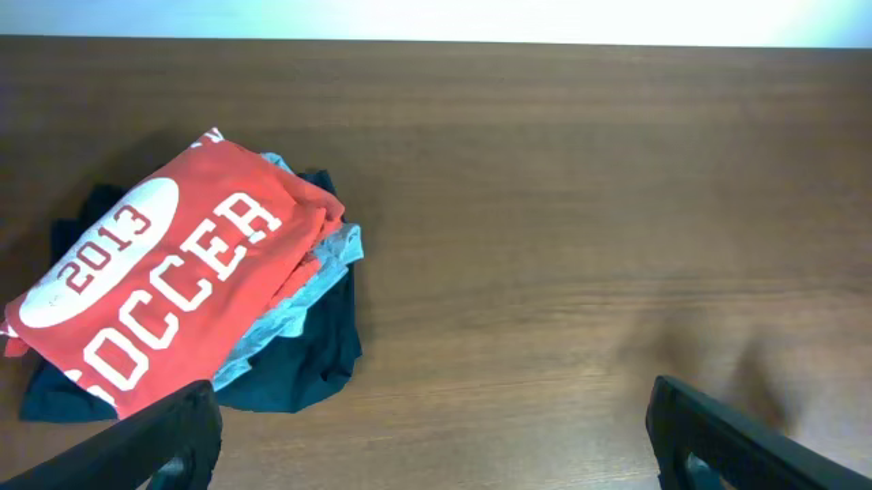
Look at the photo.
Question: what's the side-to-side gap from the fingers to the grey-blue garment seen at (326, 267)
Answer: 4.3 in left

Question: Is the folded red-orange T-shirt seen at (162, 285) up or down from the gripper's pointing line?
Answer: Down

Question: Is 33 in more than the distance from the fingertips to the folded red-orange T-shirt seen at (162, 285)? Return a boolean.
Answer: True

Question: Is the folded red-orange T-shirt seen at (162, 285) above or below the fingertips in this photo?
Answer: Above

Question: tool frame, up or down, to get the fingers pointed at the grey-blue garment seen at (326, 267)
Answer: Down

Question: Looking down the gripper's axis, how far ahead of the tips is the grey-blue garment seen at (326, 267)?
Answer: 12.3 in

